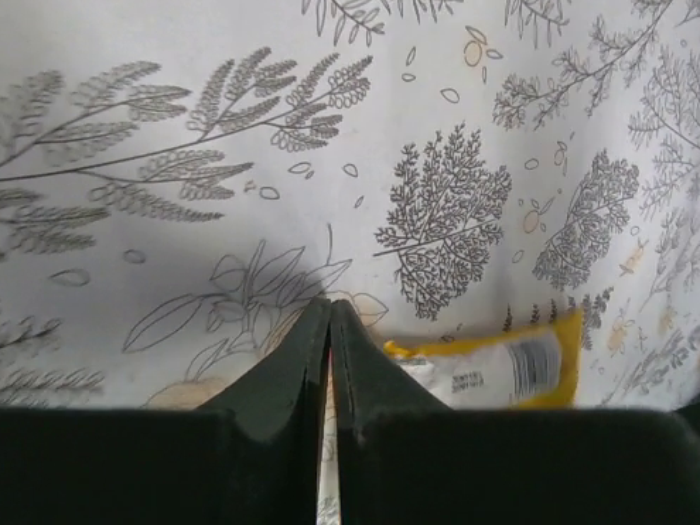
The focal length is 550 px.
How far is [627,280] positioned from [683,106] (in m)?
0.086

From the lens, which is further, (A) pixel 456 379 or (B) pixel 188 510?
(A) pixel 456 379

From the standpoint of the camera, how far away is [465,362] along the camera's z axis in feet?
0.595

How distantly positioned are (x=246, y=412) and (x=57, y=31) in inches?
2.95

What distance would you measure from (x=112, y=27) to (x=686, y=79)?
0.811ft

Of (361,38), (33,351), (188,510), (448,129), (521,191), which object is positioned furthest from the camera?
(521,191)

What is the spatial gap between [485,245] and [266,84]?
102 mm

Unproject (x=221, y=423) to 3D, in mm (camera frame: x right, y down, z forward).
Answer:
(-8, 10, 34)

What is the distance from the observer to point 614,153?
0.742 feet

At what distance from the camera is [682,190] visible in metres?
0.280

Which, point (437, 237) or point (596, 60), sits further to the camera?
point (596, 60)

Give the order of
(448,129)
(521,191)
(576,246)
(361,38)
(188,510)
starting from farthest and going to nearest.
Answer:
1. (576,246)
2. (521,191)
3. (448,129)
4. (361,38)
5. (188,510)

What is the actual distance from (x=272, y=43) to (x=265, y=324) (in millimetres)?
70

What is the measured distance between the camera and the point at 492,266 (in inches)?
7.83

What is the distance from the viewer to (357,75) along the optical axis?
137 millimetres

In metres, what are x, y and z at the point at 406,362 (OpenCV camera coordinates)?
(0.018, 0.031, 0.174)

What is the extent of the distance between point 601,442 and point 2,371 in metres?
0.113

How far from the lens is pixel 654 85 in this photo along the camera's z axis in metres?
0.229

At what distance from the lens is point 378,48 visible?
138 mm

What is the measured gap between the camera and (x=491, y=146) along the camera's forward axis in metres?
0.177

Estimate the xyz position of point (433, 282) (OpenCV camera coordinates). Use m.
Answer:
(0.027, 0.006, 0.181)

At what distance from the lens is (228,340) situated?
13.9 cm

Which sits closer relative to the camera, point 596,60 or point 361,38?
point 361,38
